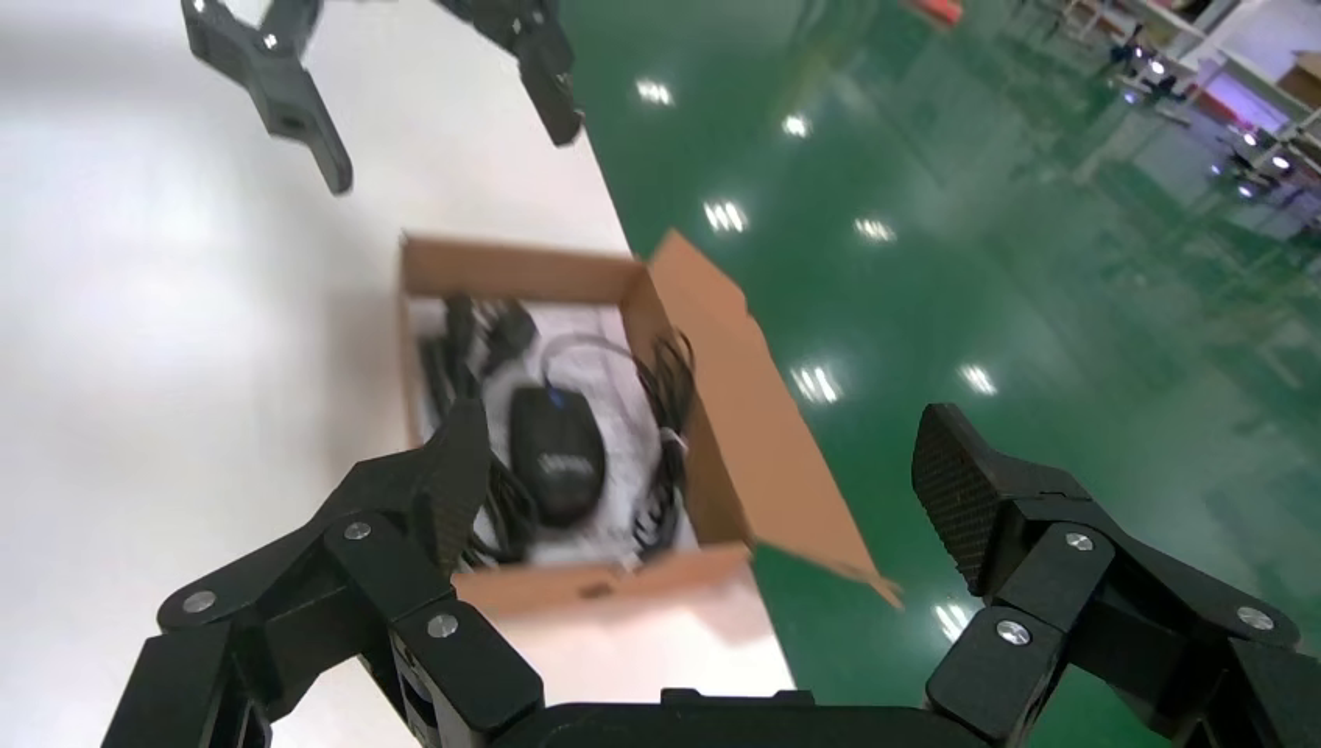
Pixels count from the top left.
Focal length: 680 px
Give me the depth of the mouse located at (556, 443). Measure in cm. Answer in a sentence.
The mouse located at (556, 443) appears at a camera distance of 39.1 centimeters.

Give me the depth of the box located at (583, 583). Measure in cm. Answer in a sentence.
The box located at (583, 583) appears at a camera distance of 34.0 centimeters.

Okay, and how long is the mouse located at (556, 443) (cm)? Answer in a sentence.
At full length, the mouse located at (556, 443) measures close to 8.4 centimeters.

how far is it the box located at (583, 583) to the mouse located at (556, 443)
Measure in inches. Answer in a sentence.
The straight-line distance between the box located at (583, 583) and the mouse located at (556, 443) is 3.4 inches.

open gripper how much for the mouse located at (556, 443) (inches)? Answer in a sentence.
The mouse located at (556, 443) is roughly 2.2 inches across.

